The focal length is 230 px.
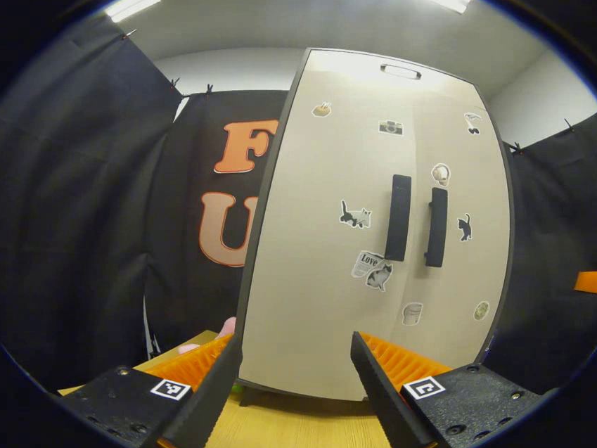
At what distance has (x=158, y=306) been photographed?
0.851 meters

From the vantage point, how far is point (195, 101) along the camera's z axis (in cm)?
96.4

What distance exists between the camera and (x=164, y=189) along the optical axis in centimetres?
89.2

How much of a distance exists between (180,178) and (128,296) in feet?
2.123

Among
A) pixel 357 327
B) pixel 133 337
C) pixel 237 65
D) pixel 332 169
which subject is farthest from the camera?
pixel 237 65

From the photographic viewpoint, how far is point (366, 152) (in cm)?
32.5

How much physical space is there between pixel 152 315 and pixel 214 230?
57.4 cm

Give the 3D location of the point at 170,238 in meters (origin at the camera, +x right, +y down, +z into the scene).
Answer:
(-0.580, 0.070, 0.901)

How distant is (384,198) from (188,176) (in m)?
0.917

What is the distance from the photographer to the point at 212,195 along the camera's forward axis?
0.935 metres

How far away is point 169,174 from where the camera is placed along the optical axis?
903 millimetres

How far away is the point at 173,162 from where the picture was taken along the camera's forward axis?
0.912 meters

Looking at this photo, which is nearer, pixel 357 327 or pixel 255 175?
pixel 357 327

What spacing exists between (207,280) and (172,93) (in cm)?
108.9

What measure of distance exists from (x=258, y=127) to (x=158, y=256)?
81.1cm

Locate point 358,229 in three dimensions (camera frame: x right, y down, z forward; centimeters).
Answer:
(8.3, 0.9, 30.4)

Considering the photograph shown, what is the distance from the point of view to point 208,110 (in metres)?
0.959

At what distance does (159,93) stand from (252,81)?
1.721 feet

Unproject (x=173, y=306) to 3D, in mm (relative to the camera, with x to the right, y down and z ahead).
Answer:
(-606, 452, 897)

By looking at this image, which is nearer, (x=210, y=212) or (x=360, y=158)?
(x=360, y=158)

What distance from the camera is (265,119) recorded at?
36.87 inches

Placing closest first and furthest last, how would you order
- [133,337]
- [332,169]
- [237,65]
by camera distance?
1. [332,169]
2. [133,337]
3. [237,65]

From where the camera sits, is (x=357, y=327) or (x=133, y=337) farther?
(x=133, y=337)
